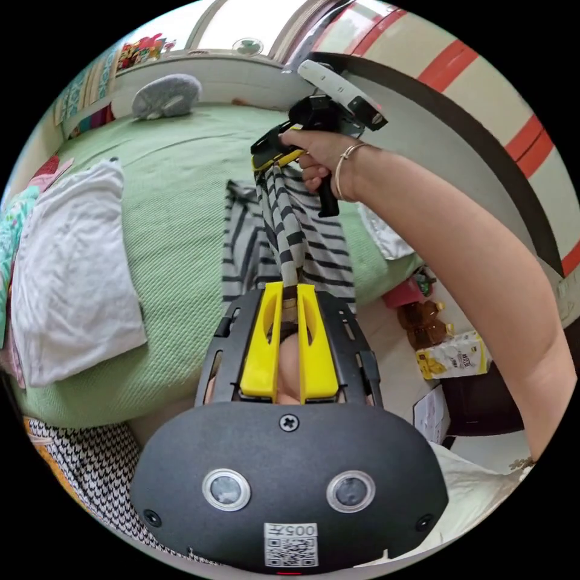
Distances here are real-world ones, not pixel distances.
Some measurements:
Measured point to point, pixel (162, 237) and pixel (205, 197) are 13.4 cm apart.
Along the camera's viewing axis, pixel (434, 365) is 86.9 cm out.
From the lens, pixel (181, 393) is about 20.7 cm away.
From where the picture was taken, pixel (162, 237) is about 25.0 cm away.
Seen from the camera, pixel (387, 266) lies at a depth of 45.7 cm.
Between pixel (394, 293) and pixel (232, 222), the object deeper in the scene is pixel (394, 293).
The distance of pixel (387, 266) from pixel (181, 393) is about 57.7 cm.
